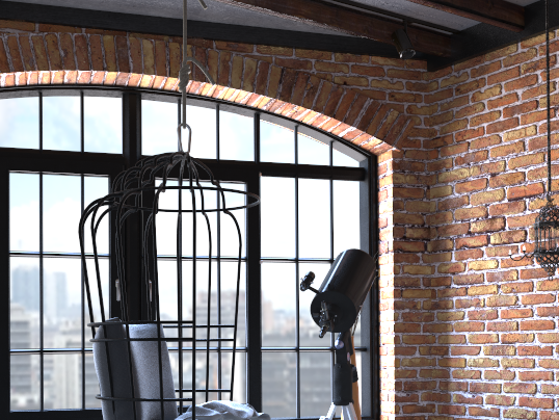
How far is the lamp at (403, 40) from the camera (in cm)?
486.2
